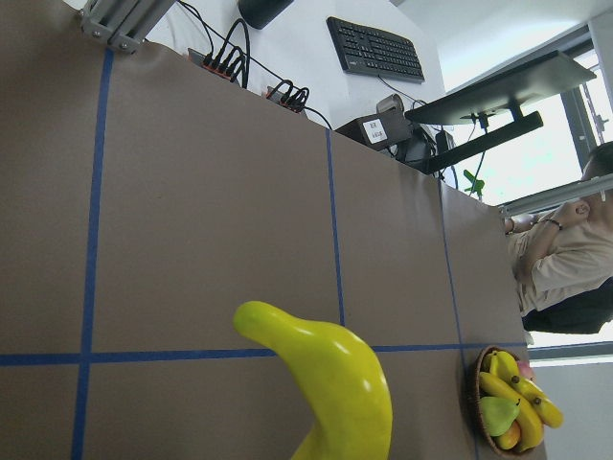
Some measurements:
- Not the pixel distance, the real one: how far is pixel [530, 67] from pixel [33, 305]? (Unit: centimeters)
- They're about 86.3cm apart.
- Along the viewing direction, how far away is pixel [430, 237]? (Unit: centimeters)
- About 106.9cm from the camera.
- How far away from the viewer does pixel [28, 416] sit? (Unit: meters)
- 0.395m from the camera.
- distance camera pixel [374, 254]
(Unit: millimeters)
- Around 867mm.
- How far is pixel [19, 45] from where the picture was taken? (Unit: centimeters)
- 45.5cm or so.
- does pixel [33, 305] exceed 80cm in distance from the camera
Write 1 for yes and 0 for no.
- 0
